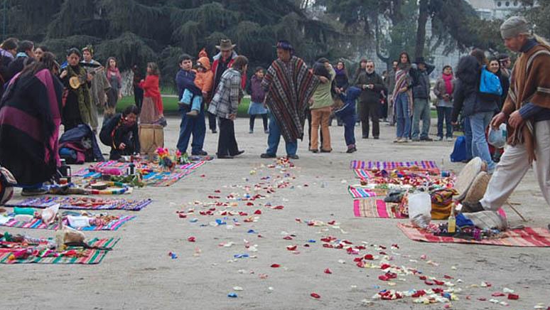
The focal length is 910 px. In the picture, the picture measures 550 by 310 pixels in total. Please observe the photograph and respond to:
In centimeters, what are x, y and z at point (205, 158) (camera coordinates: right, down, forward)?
(-120, 6, 1574)

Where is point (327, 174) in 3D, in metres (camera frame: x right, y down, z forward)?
(0.79, 0.29, 13.68)

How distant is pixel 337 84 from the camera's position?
798 inches

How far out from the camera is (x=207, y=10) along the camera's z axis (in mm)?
33795

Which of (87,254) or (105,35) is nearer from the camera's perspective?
(87,254)

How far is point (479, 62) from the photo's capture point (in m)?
14.0

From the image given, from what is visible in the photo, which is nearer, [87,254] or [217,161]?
[87,254]

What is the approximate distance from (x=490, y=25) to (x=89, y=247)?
30.5 meters

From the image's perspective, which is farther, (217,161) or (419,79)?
(419,79)

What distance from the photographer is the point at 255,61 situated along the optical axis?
35.4 m

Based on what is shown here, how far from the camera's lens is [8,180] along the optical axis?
32.3 ft

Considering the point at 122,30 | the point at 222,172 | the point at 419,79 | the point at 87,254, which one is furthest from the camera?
the point at 122,30

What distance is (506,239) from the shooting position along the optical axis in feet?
26.9

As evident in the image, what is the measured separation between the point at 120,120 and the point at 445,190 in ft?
25.1

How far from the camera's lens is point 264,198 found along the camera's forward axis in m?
10.9

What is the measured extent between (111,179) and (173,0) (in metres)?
25.0

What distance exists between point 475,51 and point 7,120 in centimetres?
740

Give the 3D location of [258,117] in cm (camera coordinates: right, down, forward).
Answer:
(-61, -137, 3333)

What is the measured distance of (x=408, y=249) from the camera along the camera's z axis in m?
7.69

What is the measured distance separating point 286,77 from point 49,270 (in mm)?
9466

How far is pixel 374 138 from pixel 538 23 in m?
12.2

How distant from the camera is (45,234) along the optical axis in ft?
26.7

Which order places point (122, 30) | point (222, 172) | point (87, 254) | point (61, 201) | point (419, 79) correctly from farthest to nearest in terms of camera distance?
point (122, 30)
point (419, 79)
point (222, 172)
point (61, 201)
point (87, 254)
